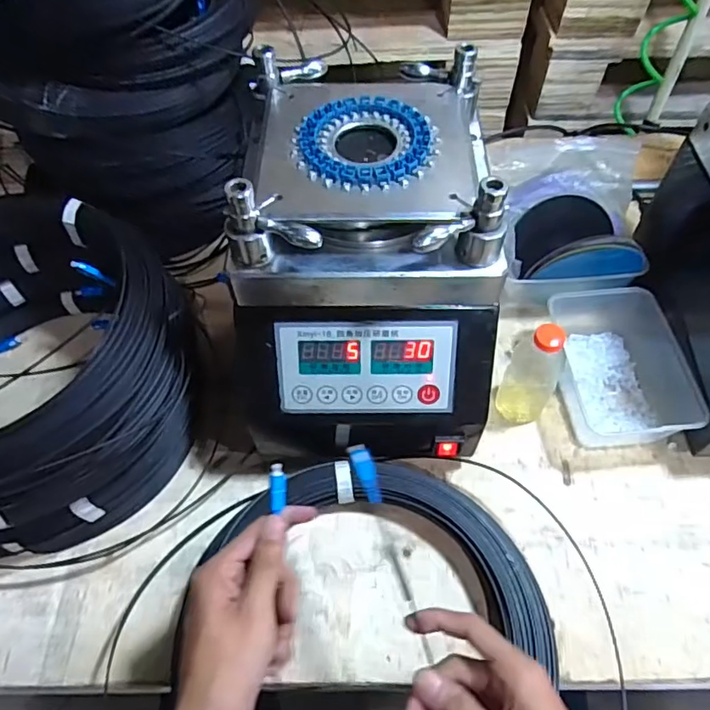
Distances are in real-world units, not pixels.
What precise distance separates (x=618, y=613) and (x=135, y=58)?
2.370ft

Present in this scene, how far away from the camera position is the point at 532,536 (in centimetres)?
53.2

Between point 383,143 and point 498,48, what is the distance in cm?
56.9

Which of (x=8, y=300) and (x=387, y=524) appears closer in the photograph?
(x=387, y=524)

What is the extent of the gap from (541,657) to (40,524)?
440 mm

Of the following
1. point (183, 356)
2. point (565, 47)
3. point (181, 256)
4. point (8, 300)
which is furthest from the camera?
point (565, 47)

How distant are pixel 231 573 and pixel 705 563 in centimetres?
44.5

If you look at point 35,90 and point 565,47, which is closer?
point 35,90

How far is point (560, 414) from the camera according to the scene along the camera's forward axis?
597 millimetres

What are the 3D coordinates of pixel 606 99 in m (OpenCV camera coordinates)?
(0.436, -0.442, 0.932)

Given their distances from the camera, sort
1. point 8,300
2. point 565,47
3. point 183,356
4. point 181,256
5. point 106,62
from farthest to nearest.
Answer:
point 565,47
point 181,256
point 8,300
point 106,62
point 183,356

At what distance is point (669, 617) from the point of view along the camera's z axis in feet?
1.610

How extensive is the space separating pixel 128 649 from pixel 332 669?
0.596 ft

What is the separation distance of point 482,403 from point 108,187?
20.25 inches

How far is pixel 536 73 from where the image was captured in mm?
912

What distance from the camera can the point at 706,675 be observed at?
46.8 centimetres

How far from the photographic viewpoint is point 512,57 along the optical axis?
34.61 inches

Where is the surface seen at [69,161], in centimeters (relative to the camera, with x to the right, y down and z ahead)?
(-34.1, -23.0, 64.2)

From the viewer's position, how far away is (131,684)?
18.66 inches

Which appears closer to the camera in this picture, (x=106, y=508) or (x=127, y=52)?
(x=106, y=508)

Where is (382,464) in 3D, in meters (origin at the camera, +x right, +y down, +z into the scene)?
(0.028, 0.109, 0.537)

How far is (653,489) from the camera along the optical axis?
550 mm

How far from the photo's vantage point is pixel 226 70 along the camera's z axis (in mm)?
646
